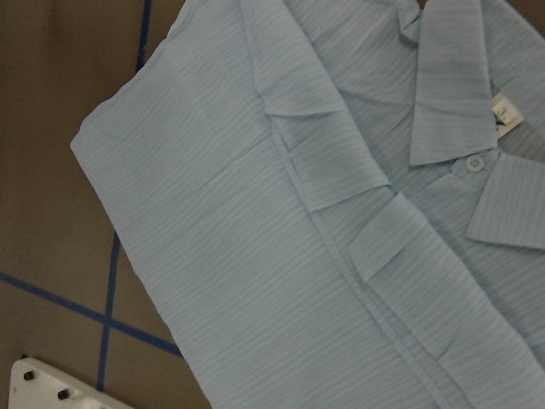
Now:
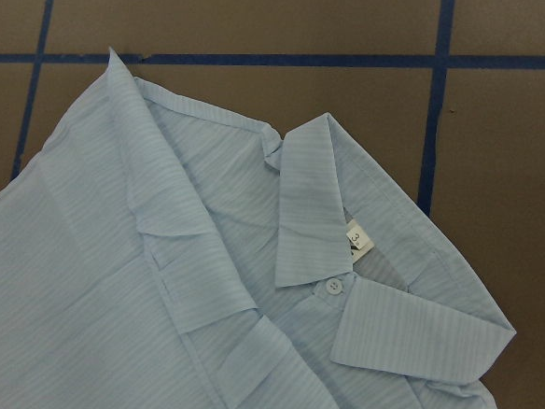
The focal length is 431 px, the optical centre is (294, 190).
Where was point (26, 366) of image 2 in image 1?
[165, 240]
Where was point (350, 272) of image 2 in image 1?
[494, 148]
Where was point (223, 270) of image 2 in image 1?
[355, 148]
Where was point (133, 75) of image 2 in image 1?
out of view
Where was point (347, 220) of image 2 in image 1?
[493, 94]
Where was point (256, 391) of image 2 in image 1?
[388, 264]
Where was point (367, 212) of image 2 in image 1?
[517, 84]
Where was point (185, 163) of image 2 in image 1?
[312, 42]
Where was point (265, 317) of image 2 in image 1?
[400, 193]
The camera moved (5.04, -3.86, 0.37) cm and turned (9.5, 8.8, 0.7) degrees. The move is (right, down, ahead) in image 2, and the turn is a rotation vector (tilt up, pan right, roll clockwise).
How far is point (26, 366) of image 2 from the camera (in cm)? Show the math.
Match in image 1: (165, 240)
Lens distortion: small
Without the rotation = (165, 240) rotated by (-9.5, -8.8, -0.7) degrees = (84, 322)
Disparity in x = 84 − 26 = 58 px
Pixels from centre = 84 − 294 = -210 px
Depth = (focal length × move right − pixels from centre × move ahead) / disparity = (431 × 5.04 − (-210) × 0.37) / 58 = (2172.24 − (-77.7)) / 58 = 2249.94 / 58 = 38.8 cm
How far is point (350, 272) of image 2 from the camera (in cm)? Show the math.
Match in image 1: (494, 148)
Lens distortion: small
Without the rotation = (494, 148) rotated by (-9.5, -8.8, -0.7) degrees = (418, 218)
Disparity in x = 418 − 350 = 68 px
Pixels from centre = 418 − 294 = 124 px
Depth = (focal length × move right − pixels from centre × move ahead) / disparity = (431 × 5.04 − 124 × 0.37) / 68 = (2172.24 − 45.88) / 68 = 2126.36 / 68 = 31.3 cm
